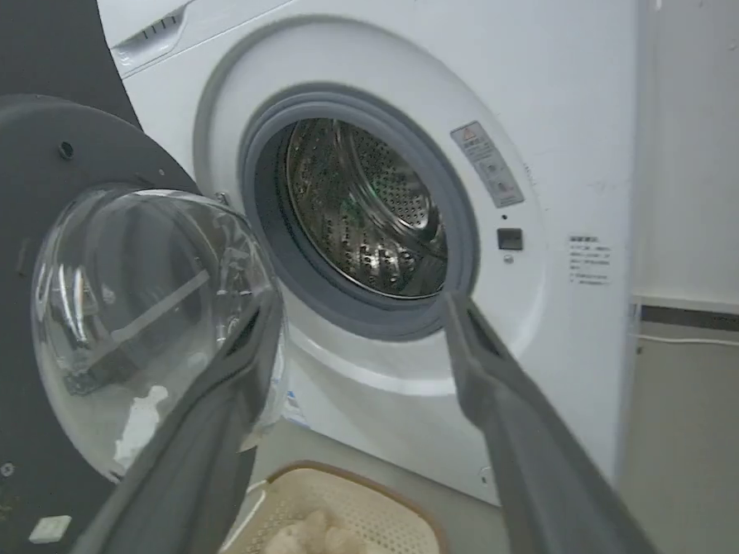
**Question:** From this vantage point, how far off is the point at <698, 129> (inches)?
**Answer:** Approximately 26.5 in.

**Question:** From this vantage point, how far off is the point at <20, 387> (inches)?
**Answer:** Approximately 9.6 in.

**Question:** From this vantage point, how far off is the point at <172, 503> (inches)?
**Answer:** Approximately 2.4 in.

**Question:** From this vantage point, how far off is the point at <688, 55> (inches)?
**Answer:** Approximately 24.7 in.

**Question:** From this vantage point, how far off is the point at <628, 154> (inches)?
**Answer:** Approximately 11.1 in.

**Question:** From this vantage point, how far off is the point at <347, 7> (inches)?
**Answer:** Approximately 13.0 in.

